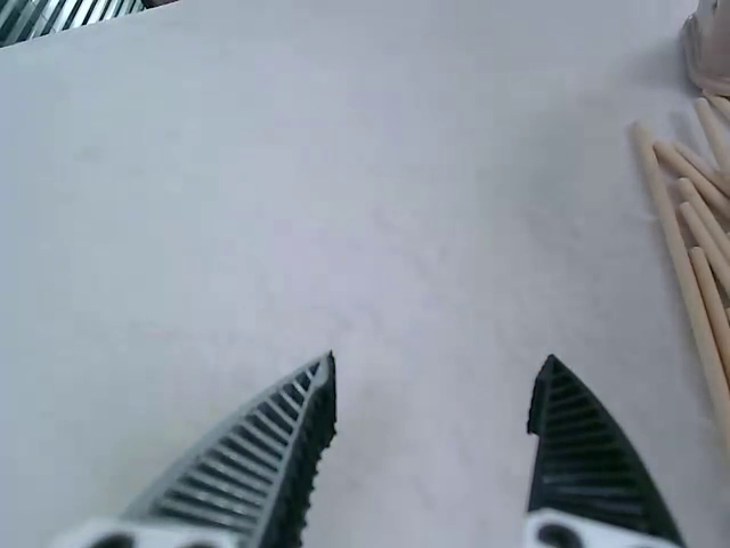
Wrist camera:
<question>distance camera the surface at 479,79
(Unit: centimeters)</question>
<answer>28.8</answer>
<question>Check which of the surface at 147,338 and the surface at 23,190 is farther from the camera.</question>
<answer>surface at 23,190</answer>
<question>which of the surface at 552,106 and the surface at 476,306 does the camera see from farther away</question>
<answer>surface at 552,106</answer>
<question>Distance of the surface at 281,97 from the lens (centimeters)?</question>
<answer>32.1</answer>
<question>What depth does the camera see the surface at 430,266 at (centimeters)?</question>
<answer>23.0</answer>
